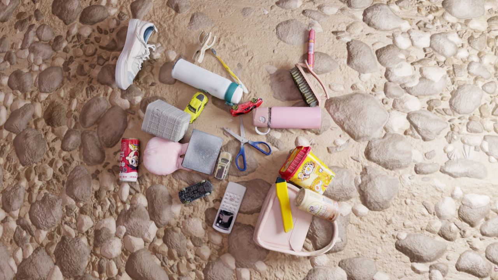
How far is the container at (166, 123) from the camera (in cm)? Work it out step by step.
Edge pixels: (145, 112), (187, 128)
Physical span ≈ 13.7 cm
Span in the image = √((187 - 145)² + (128 - 112)²) = 45 px
Focal length ≈ 360 px
Distance from the camera = focal length × physical span / span in the image = 360 × 13.7 / 45 = 109.6 cm
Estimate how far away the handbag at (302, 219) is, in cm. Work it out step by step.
Edge pixels: (254, 227), (338, 227)
Physical span ≈ 23.8 cm
Span in the image = 338 - 254 = 84 px
Distance from the camera = focal length × physical span / span in the image = 360 × 23.8 / 84 = 102.0 cm
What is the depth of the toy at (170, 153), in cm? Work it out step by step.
Edge pixels: (143, 153), (185, 153)
Physical span ≈ 12.7 cm
Span in the image = 185 - 143 = 42 px
Distance from the camera = focal length × physical span / span in the image = 360 × 12.7 / 42 = 108.9 cm
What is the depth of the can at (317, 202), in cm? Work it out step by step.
Edge pixels: (296, 195), (339, 214)
Physical span ≈ 12.9 cm
Span in the image = √((339 - 296)² + (214 - 195)²) = 47 px
Distance from the camera = focal length × physical span / span in the image = 360 × 12.9 / 47 = 98.8 cm
